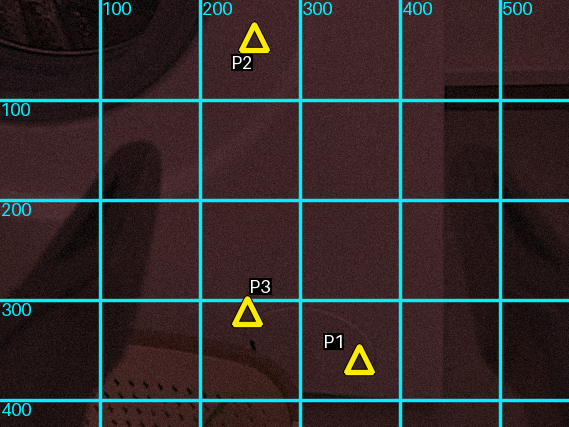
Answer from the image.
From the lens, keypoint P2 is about 0.467 meters away.
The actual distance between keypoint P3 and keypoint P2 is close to 0.243 meters.
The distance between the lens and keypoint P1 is 0.635 meters.
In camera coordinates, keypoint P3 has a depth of 0.614 meters.
